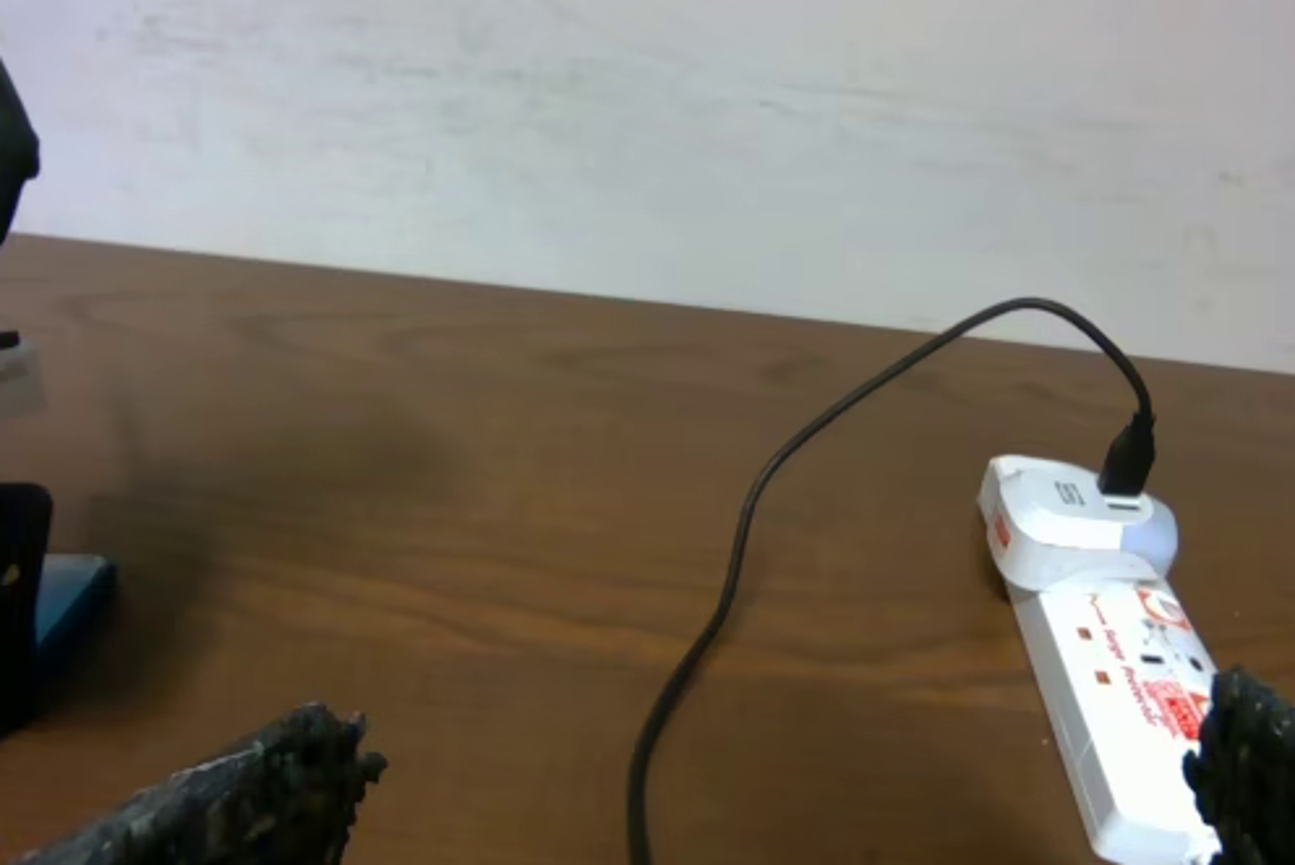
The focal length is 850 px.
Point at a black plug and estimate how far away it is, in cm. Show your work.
Pixel: (1129, 461)
Edges: (1115, 496), (1147, 413)
Span in the image = sqrt((1147 - 1115)^2 + (496 - 413)^2) = 89 px
True span ≈ 4.0 cm
Depth = focal length * true span / span in the image = 850 * 4.0 / 89 = 38.2 cm
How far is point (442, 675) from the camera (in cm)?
30.4
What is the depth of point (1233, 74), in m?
0.505
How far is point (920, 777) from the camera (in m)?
0.287
